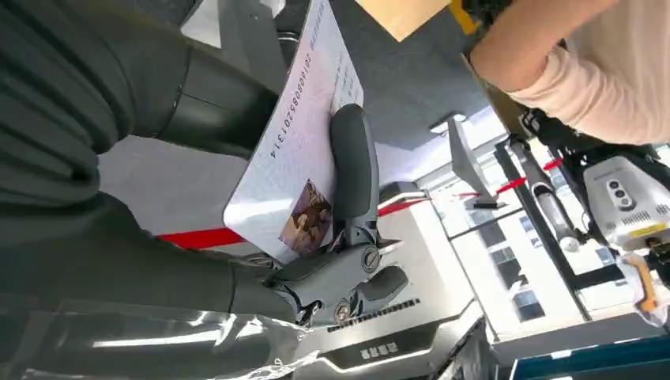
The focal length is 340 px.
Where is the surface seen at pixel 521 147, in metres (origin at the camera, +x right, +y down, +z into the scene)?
(0.939, -0.225, 1.715)

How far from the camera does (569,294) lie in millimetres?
4810

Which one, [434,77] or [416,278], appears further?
[416,278]

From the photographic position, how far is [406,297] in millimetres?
4990

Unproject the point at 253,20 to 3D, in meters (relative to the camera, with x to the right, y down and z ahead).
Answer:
(-0.294, -0.609, 1.210)

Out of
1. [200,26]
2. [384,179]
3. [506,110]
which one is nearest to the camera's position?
[200,26]

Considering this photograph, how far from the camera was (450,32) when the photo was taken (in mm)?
2070

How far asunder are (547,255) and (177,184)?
5.025 metres

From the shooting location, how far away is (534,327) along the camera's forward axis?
501.2 cm

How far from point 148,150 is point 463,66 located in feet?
7.219

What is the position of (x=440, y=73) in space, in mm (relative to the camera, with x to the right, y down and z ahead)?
(765, -869, 2487)

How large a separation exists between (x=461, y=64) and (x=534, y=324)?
434.1cm

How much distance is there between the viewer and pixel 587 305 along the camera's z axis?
187.00 inches

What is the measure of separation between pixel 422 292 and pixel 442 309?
0.345 metres

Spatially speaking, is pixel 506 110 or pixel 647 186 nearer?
pixel 647 186

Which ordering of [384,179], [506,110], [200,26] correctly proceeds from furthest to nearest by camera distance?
[384,179] > [506,110] > [200,26]

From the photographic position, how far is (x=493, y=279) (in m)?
5.319

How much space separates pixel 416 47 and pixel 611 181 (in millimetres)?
1240

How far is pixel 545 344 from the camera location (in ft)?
15.117

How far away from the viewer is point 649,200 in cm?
132.1

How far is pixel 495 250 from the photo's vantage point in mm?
5318

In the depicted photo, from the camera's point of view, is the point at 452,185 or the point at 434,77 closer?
the point at 434,77

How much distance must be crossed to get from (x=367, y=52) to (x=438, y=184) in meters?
4.198
